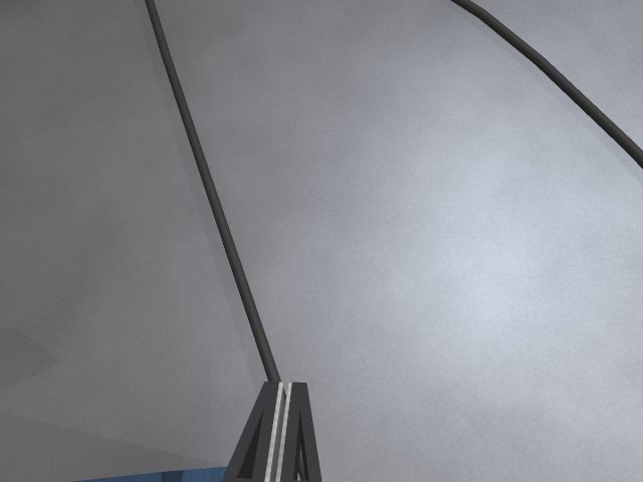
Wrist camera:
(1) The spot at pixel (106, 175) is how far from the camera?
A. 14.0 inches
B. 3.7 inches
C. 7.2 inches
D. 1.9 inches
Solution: C
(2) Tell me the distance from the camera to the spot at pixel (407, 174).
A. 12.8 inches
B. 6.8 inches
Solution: B
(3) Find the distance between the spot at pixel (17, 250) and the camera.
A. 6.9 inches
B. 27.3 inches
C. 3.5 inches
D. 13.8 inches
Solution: A
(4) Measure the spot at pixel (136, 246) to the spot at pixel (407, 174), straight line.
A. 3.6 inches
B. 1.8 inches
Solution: A
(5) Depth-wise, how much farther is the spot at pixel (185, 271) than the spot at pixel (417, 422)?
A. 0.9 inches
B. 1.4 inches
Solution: A
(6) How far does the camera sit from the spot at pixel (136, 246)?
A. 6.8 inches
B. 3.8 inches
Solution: A
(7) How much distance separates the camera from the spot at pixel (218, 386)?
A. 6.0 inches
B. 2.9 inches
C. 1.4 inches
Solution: A
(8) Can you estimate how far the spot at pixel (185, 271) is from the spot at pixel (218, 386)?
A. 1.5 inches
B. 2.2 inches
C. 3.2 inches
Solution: A
